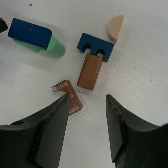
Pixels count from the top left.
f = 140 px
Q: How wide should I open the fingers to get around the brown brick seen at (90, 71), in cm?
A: 3.1
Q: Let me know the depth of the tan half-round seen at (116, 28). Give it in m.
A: 0.248
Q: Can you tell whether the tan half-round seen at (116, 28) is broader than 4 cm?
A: No.
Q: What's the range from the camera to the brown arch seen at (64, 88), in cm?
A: 25.3
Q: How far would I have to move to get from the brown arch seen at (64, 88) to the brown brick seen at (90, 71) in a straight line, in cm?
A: 5.5
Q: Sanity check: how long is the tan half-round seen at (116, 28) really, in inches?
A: 1.5
